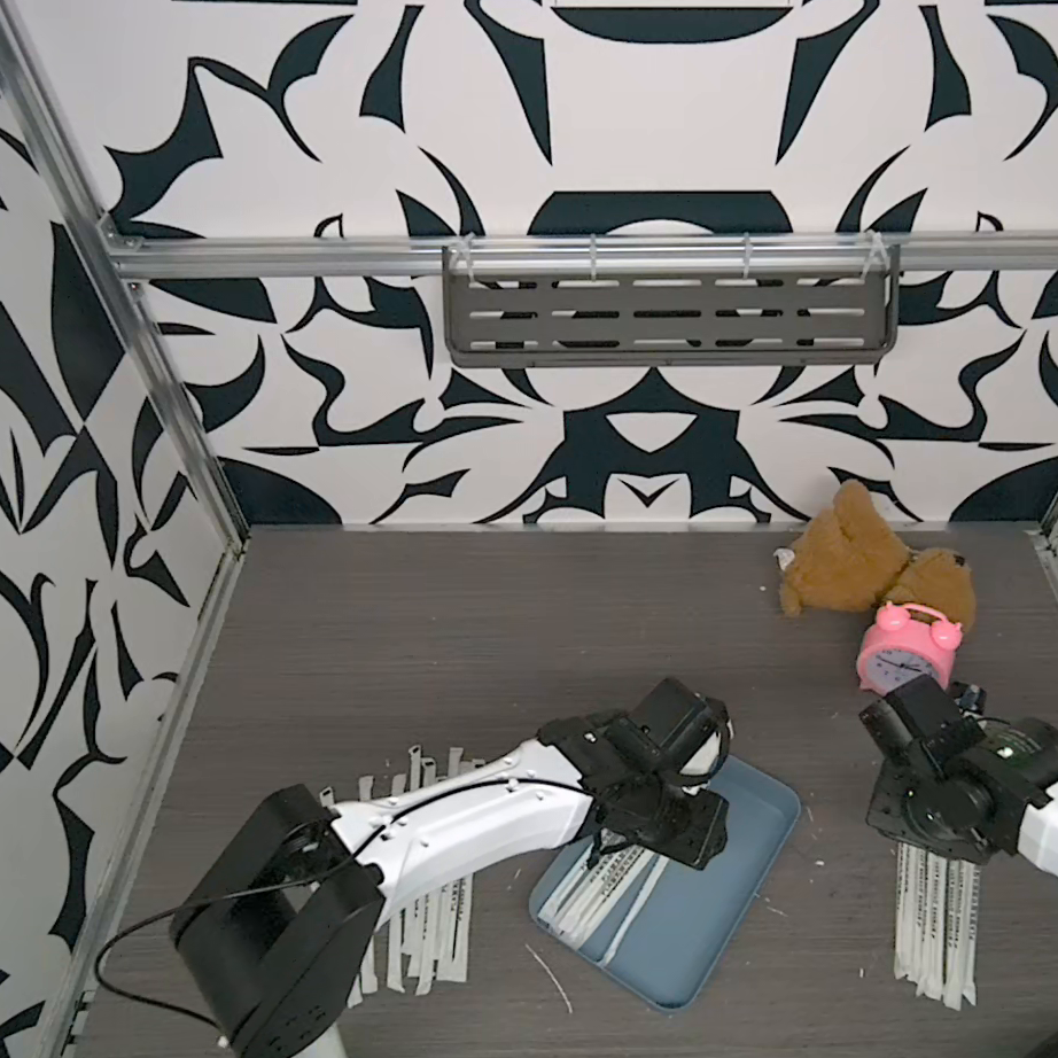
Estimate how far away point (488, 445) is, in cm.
116.8
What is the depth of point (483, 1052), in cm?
80.7
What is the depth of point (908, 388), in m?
1.11
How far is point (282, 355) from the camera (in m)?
1.06
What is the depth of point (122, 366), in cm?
100.8
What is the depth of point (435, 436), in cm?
116.0
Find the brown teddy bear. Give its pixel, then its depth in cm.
(850, 559), 107.6 cm
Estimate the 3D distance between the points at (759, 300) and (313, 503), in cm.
67.3
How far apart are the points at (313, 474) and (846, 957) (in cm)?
89.9
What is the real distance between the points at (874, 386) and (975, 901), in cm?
62.6
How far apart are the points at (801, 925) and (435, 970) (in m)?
0.37
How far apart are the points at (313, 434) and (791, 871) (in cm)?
81.0
